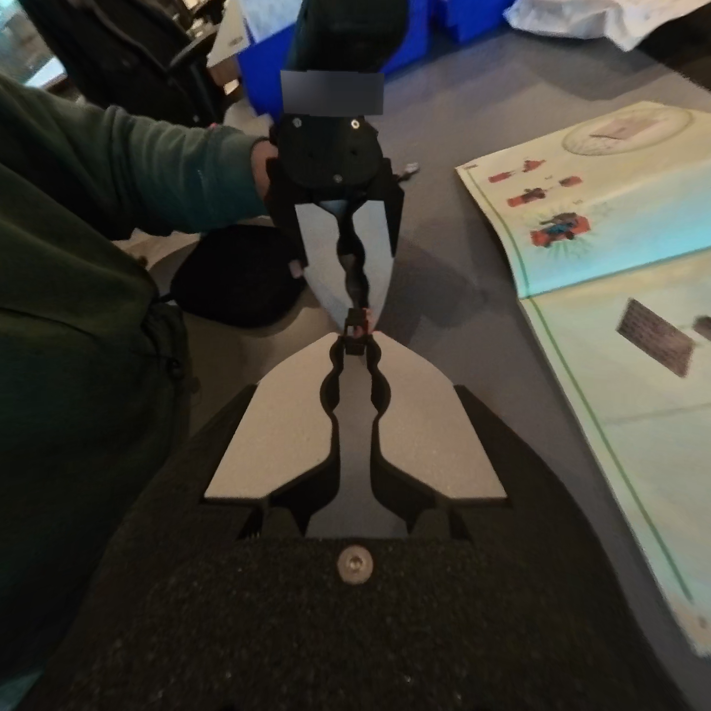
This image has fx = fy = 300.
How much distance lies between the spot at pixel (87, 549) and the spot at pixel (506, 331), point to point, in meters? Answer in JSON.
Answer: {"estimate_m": 0.336}
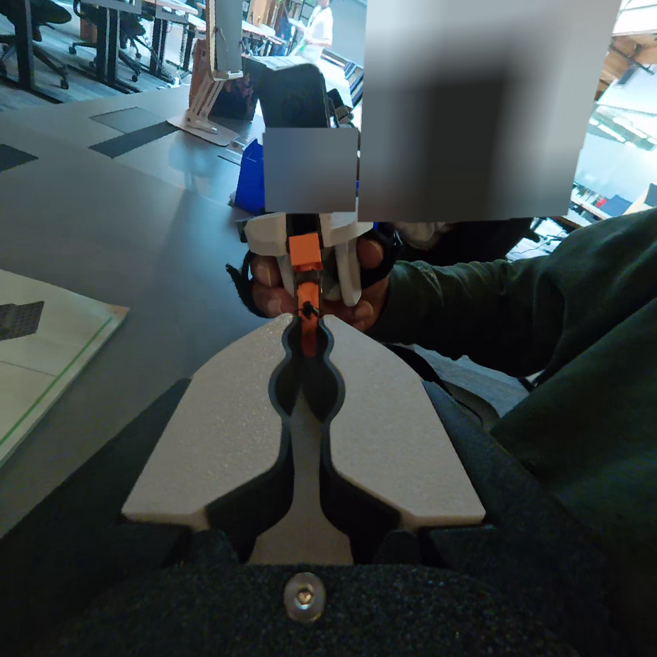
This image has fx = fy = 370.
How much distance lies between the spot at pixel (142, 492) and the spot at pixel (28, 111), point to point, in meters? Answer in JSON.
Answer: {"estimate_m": 0.956}
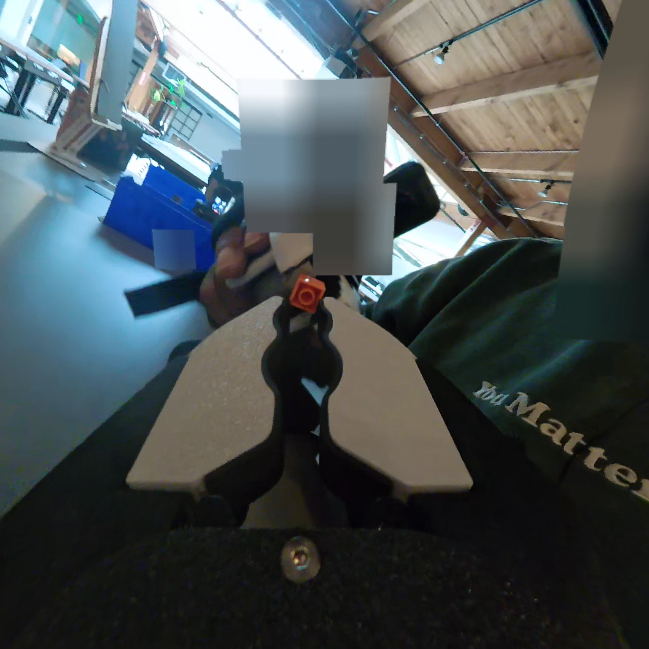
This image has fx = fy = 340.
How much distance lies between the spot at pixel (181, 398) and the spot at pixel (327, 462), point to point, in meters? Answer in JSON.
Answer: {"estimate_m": 0.037}
